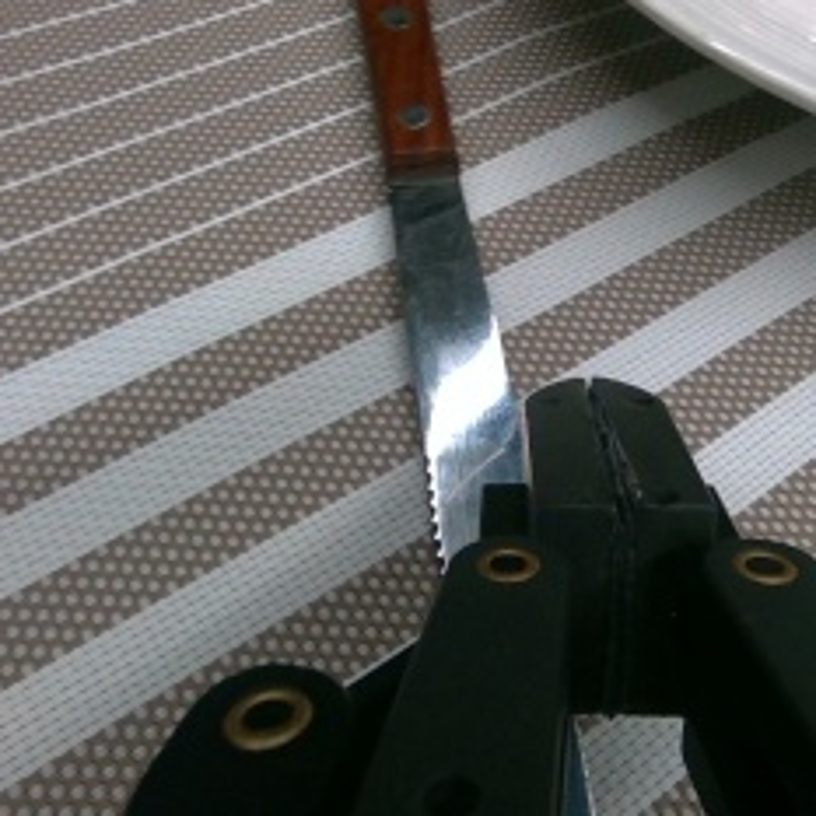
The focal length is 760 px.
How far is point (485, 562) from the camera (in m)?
0.071
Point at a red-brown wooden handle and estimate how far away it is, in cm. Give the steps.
Pixel: (422, 155)
Edge pixels: (373, 81), (439, 68)
Size in pixels = sqrt((439 - 373)**2 + (81 - 68)**2) = 67 px
Real size ~ 1.3 cm
Distance from the camera = focal length * real size / size in pixels = 760 * 1.3 / 67 = 14.7 cm
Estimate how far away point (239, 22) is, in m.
0.157
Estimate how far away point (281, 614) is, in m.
0.104
